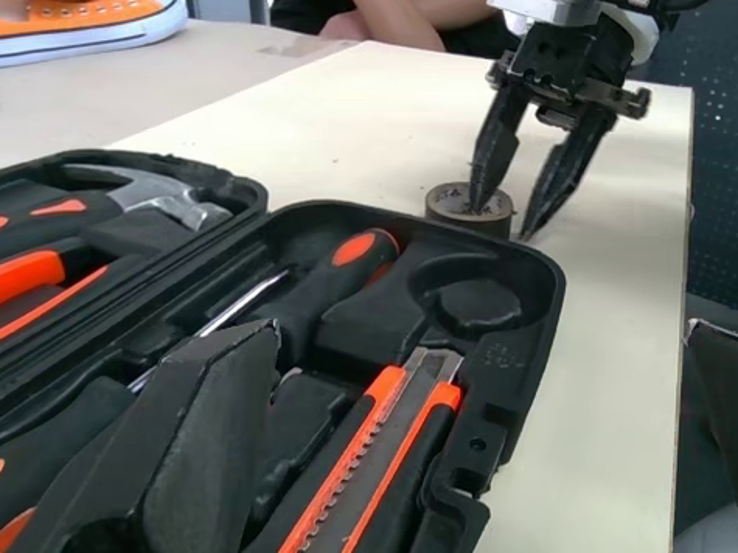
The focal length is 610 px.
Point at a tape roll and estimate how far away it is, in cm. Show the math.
Position in the image: (446, 202)
Endpoints: (425, 197), (512, 217)
Size in pixels = sqrt((512 - 425)**2 + (217 - 197)**2) = 89 px
True size ~ 4.9 cm
Depth = focal length * true size / size in pixels = 610 * 4.9 / 89 = 33.6 cm
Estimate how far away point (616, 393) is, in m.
0.229
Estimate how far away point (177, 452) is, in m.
0.065
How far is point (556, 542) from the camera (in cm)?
17.1
